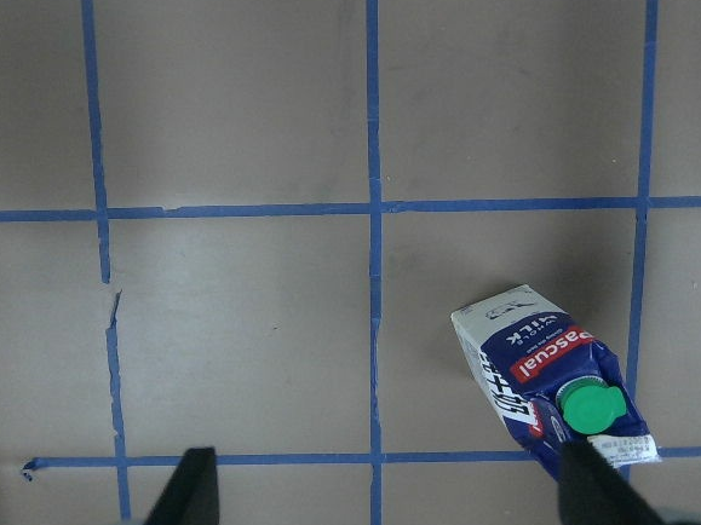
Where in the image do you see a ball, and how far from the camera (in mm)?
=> Not visible.
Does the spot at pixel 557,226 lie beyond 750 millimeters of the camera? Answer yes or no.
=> No.
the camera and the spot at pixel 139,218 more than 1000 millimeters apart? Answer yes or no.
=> No.
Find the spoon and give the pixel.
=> Not in the image.
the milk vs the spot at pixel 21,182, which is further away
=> The spot at pixel 21,182.
